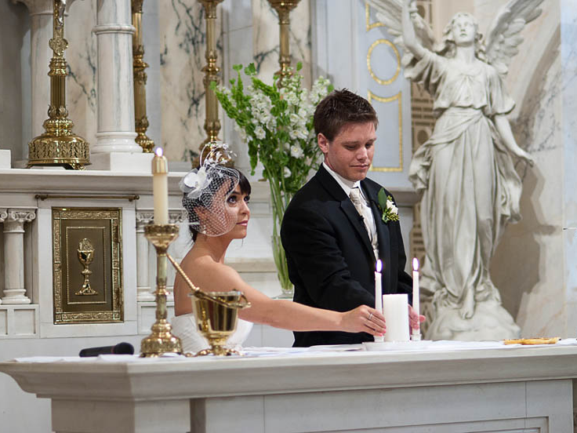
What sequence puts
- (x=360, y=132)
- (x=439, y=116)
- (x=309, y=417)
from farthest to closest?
(x=439, y=116), (x=360, y=132), (x=309, y=417)

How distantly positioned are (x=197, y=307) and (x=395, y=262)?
6.25ft

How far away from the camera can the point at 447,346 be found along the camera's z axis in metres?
5.77

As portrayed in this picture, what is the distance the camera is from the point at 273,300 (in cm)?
571

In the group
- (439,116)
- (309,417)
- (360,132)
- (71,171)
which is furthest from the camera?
(439,116)

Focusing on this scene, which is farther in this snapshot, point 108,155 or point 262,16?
point 262,16

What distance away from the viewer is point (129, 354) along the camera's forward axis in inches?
206

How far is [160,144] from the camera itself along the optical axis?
12.9 meters

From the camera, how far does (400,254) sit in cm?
692

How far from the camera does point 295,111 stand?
37.8 ft

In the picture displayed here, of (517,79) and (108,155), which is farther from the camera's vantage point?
(517,79)

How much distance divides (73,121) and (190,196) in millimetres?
6381

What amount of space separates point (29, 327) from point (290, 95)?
88.3 inches

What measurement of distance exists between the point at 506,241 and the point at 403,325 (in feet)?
25.2

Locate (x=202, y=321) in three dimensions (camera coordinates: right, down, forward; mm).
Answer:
(-215, 262, 4996)

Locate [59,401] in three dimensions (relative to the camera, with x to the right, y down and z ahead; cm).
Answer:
(-57, 46, 496)

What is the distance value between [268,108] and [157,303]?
645 centimetres

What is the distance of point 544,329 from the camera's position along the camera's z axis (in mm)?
12619

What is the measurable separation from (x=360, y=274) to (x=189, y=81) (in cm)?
656

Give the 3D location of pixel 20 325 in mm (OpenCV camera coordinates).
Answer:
(-1356, 554, 10106)

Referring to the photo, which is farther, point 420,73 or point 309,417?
point 420,73

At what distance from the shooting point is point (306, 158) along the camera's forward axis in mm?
11738

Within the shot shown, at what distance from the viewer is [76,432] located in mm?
4891
